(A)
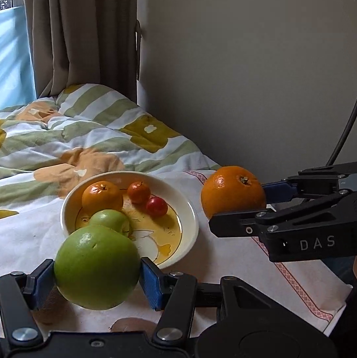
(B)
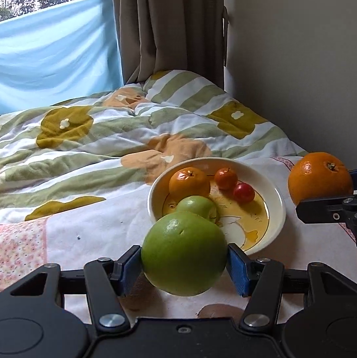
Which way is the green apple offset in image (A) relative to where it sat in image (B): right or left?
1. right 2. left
2. left

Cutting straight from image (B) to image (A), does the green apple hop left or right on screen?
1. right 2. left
2. left

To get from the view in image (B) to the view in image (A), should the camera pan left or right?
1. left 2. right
2. right

